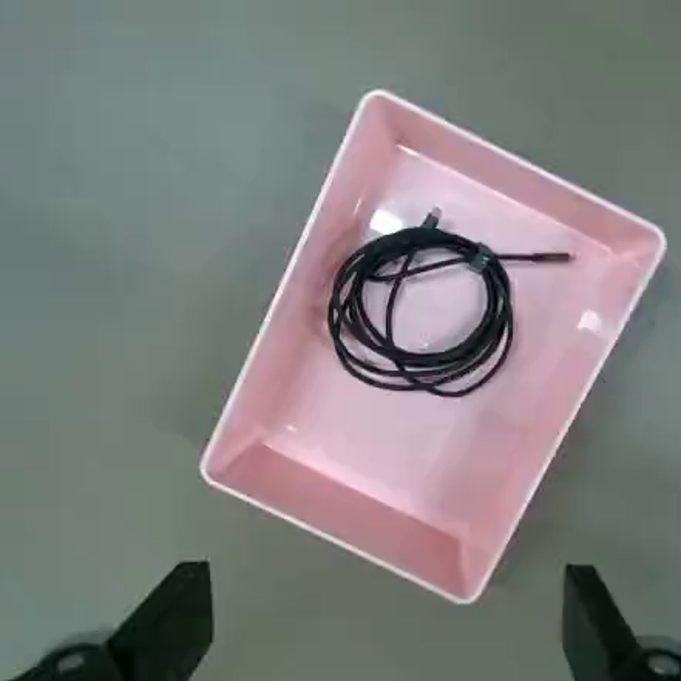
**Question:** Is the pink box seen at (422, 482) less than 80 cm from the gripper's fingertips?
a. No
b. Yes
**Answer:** b

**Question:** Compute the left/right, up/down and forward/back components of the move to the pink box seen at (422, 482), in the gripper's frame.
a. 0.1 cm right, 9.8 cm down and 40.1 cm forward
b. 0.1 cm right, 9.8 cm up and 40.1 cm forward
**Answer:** a

